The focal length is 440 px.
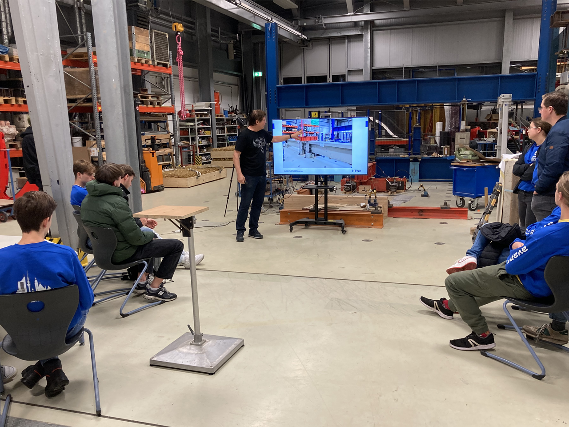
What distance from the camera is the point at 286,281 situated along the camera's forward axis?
469 cm

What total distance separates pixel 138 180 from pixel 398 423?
4.05 metres

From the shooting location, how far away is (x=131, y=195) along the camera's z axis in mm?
5230

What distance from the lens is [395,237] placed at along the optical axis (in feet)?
21.0

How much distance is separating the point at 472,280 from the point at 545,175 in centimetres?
148

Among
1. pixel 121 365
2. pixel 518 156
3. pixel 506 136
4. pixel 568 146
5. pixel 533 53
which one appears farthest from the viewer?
pixel 533 53

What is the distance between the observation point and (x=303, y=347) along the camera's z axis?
10.8 feet

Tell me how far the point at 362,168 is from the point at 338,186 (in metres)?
5.42

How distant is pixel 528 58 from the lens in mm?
17134

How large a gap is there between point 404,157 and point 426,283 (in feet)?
27.0

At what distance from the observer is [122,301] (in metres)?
4.30

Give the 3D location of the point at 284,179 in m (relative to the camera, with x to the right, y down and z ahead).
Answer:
(0.01, -0.81, 10.44)

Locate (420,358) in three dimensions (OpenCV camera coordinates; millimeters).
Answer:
(943, 1008, 3063)

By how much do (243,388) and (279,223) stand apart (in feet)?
16.2

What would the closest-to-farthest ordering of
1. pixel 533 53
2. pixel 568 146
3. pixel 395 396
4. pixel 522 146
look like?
pixel 395 396 → pixel 568 146 → pixel 522 146 → pixel 533 53

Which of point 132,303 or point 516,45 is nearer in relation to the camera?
point 132,303

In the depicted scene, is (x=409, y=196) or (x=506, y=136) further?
(x=409, y=196)

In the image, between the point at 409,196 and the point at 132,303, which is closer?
the point at 132,303

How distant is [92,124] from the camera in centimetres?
1204

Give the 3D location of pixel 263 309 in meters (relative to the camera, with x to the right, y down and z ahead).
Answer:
(-0.19, 0.87, 3.99)

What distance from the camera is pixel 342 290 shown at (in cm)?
440

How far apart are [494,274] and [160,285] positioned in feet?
9.63

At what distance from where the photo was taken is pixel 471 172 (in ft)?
27.2
